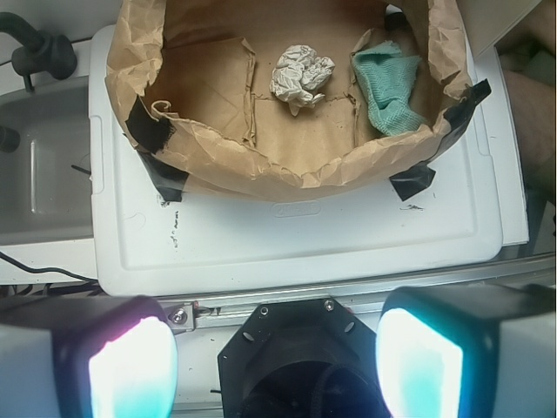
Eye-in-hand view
So how far is point (147, 108) from point (446, 35)?
A) 55 mm
B) 204 mm
C) 105 mm
B
How far away does point (432, 204) sit from the point where this was shot?
A) 280 mm
B) 158 mm
C) 498 mm
A
Point (417, 155) and point (496, 149): distance?
A) 326 mm
B) 190 mm
B
What is the depth value of point (224, 89)?
A) 440 mm
B) 289 mm
B
